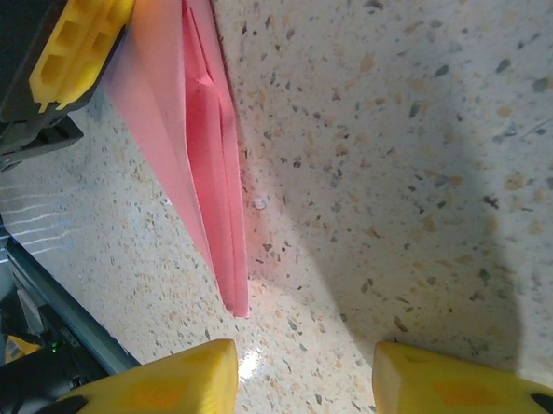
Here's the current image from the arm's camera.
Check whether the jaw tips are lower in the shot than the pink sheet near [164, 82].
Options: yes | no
yes
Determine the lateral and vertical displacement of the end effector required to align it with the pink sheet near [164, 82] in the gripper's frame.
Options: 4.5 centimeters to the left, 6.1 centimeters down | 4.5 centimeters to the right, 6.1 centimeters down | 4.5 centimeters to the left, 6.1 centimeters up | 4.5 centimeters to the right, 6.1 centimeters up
4.5 centimeters to the left, 6.1 centimeters up
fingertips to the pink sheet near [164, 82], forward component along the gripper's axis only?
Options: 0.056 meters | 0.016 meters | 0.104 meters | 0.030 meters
0.056 meters
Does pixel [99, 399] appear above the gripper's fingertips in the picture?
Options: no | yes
no
